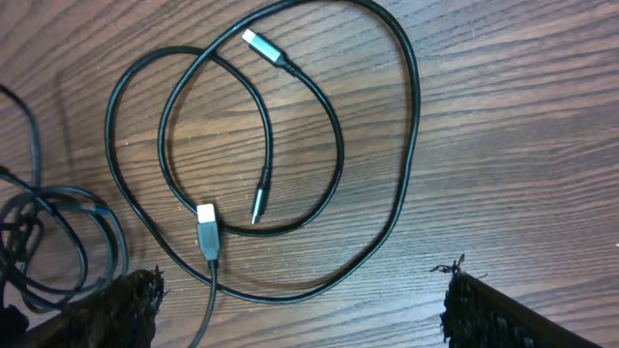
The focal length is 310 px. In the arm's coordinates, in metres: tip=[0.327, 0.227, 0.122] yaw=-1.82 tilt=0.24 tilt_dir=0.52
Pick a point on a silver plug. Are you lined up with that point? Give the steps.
Silver plug: pixel (206, 217)
Where the gripper would land: (338, 177)
Error right in the picture ≈ -0.100 m
Error up in the picture ≈ -0.038 m
Picture right, in the arm's axes = (cos(yaw), sin(yaw)) = (cos(-1.82), sin(-1.82)) = (-0.247, -0.969)
Picture up, in the arm's axes = (-sin(yaw), cos(yaw)) = (0.969, -0.247)
Move = error right × picture right + error up × picture up = -0.100 × (-0.247, -0.969) + (-0.038) × (0.969, -0.247) = (-0.012, 0.106) m
Goal = tip + move = (0.327, 0.227) + (-0.012, 0.106) = (0.315, 0.333) m
Length of the move = √((-0.012)² + 0.106²) = 0.107 m
Lined up (within 0.02 m)? 0.107 ≥ 0.02, so no
